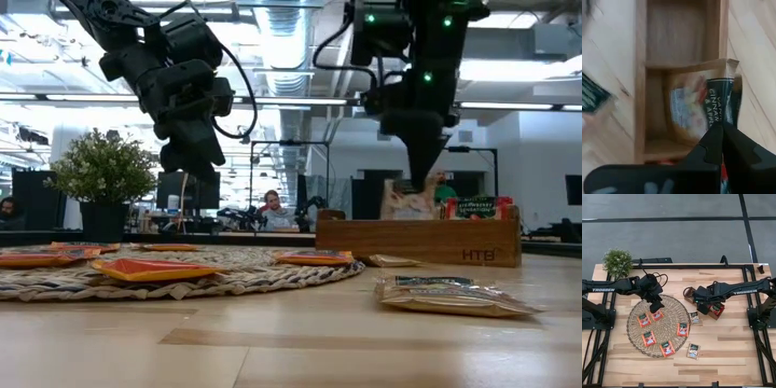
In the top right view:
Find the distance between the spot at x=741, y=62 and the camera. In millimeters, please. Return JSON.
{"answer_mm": 211}

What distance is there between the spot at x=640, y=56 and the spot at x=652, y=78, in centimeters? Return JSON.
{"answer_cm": 4.6}

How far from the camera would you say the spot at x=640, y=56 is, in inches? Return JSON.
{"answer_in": 5.6}

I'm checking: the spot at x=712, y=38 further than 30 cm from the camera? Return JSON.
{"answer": false}

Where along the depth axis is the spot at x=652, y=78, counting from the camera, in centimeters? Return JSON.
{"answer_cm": 18.6}

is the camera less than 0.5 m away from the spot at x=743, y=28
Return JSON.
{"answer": true}

